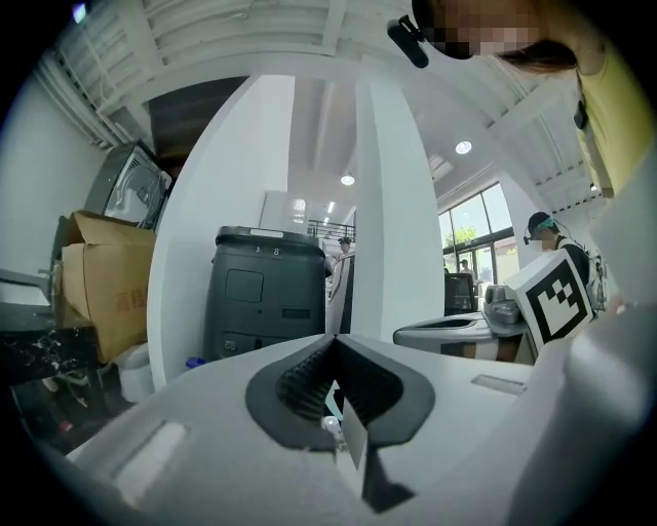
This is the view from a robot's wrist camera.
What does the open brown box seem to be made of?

cardboard

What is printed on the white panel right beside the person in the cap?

a black-and-white square marker

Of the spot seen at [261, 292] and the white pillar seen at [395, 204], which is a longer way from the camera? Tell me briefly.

The spot seen at [261, 292] is further.

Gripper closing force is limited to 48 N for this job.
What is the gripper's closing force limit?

48 N

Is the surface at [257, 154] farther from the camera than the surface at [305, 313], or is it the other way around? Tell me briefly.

The surface at [257, 154], I'd say.

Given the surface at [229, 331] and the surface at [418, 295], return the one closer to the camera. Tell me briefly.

That's the surface at [418, 295].

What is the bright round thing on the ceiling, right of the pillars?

a ceiling light

